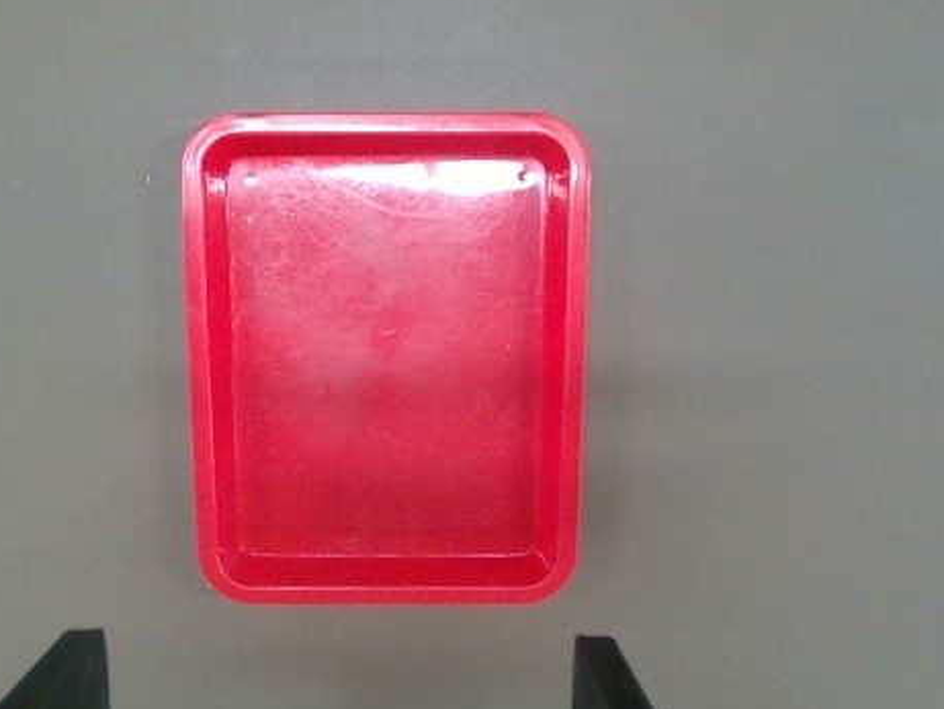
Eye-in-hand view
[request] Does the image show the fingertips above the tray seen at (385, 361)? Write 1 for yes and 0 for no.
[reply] 0
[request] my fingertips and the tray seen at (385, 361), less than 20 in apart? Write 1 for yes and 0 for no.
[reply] 1
